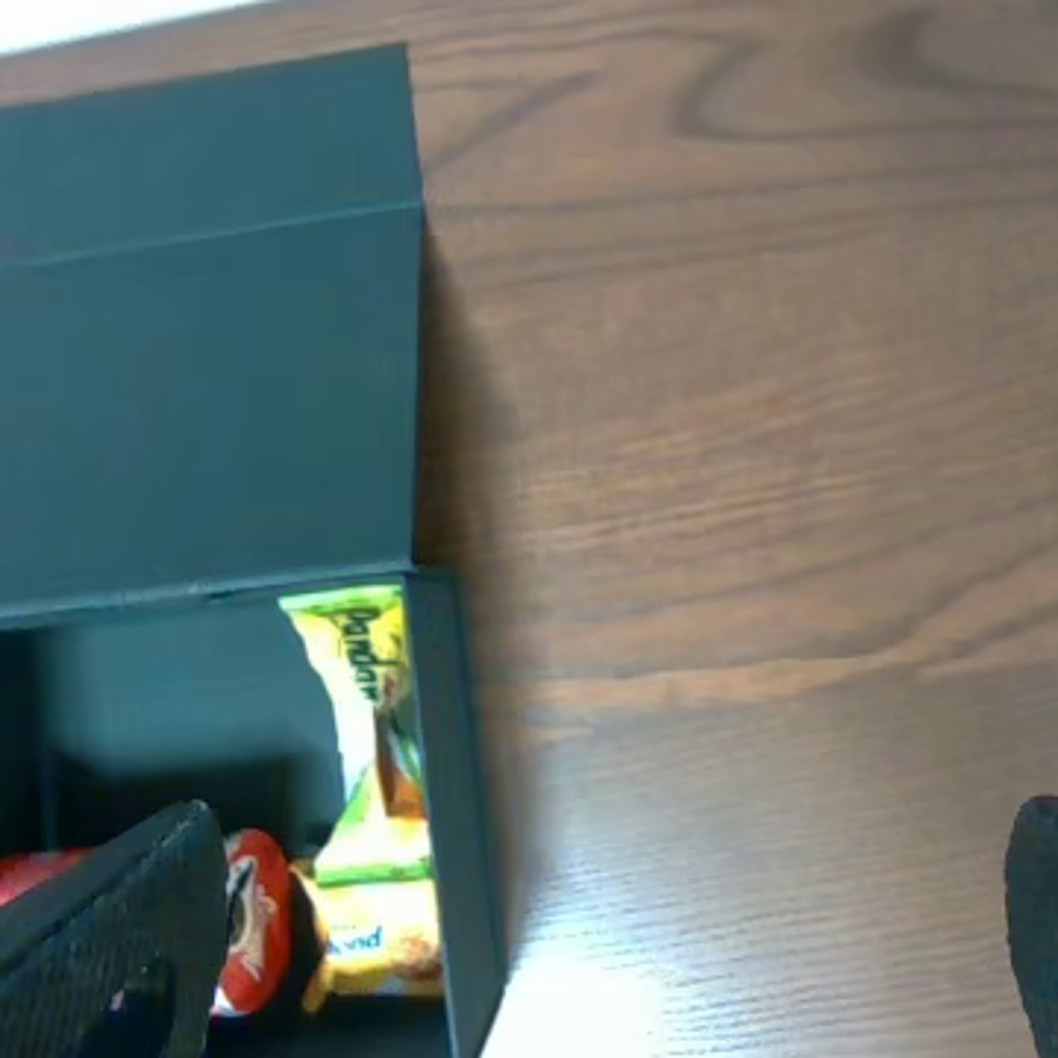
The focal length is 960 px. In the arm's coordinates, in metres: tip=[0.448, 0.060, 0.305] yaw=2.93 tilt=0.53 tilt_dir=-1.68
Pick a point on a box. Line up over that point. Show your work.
Box: pixel (171, 480)
Where the gripper would land: (653, 681)
Gap right in the image ~ -0.182 m
Gap up in the image ~ 0.079 m
Image right, in the arm's axes = (cos(yaw), sin(yaw)) = (cos(2.93), sin(2.93)) = (-0.978, 0.210)
Image up, in the arm's axes = (-sin(yaw), cos(yaw)) = (-0.210, -0.978)
Move = gap right * image right + gap up * image up = -0.182 * (-0.978, 0.210) + 0.079 * (-0.210, -0.978) = (0.161, -0.115) m
Goal = tip + move = (0.448, 0.060) + (0.161, -0.115) = (0.609, -0.055) m
Distance to move = sqrt(0.161**2 + (-0.115)**2) = 0.198 m
Lined up already (within 0.02 m)? 0.198 >= 0.02, so no
